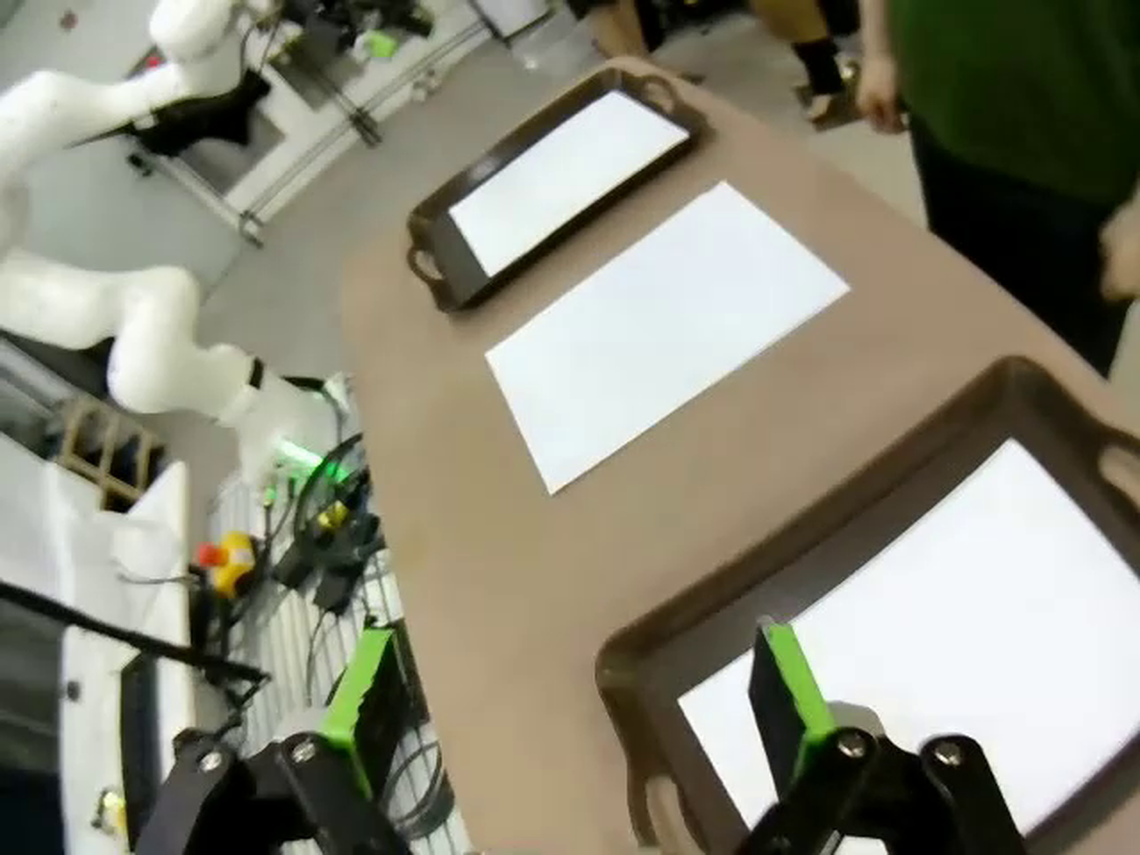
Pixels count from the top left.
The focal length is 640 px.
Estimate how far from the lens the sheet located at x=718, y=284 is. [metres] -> 0.578 m.
